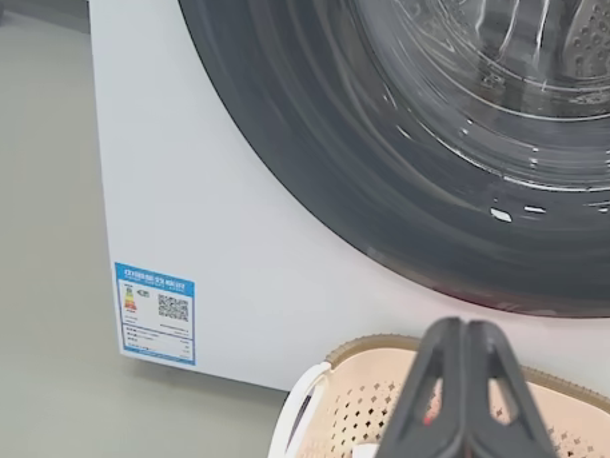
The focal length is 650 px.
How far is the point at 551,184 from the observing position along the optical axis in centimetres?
43.9

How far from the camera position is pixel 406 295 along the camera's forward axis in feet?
1.730

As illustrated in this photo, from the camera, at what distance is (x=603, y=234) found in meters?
0.420

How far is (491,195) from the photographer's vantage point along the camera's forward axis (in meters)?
0.447

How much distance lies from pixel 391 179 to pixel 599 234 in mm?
149

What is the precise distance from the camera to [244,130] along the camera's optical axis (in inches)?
18.30

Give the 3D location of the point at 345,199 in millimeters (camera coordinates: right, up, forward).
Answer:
(30, 20, 468)

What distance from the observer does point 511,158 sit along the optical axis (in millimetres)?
452

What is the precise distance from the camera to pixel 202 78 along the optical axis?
481 mm

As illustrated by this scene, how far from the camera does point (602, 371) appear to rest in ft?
1.686

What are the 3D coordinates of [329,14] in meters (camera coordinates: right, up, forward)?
(0.017, 0.135, 0.427)

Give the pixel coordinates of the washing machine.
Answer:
(160, 196)

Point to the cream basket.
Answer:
(594,451)
